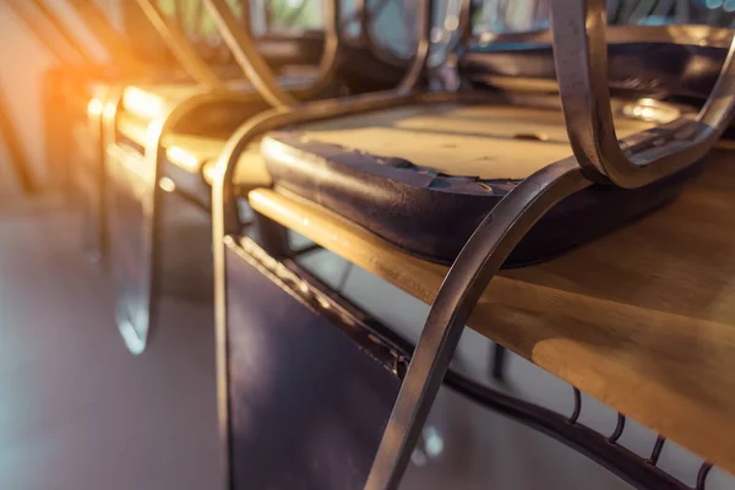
Q1. length the dark leather seat cushion at (x=445, y=196) please
[inches] No need to be exact. Answer in a sentence.
A1. The longest side of the dark leather seat cushion at (x=445, y=196) is approximately 15 inches.

